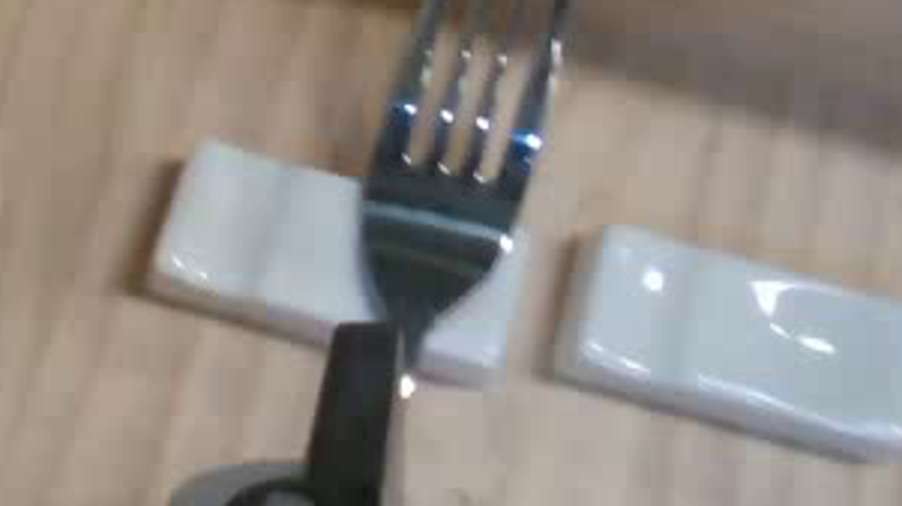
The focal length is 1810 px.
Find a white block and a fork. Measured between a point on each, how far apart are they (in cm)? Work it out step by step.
White block: pixel (720, 336), depth ~ 38.7 cm
Fork: pixel (436, 208), depth ~ 37.6 cm
Offset across the image ~ 6.7 cm
Depth offset = 38.7 - 37.6 = 1.1 cm
Distance = sqrt(offset across the image**2 + depth offset**2) = sqrt(6.7**2 + 1.1**2) = 6.8 cm
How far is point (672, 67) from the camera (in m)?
0.422
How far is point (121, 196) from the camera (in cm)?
39.2
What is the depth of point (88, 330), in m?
0.381
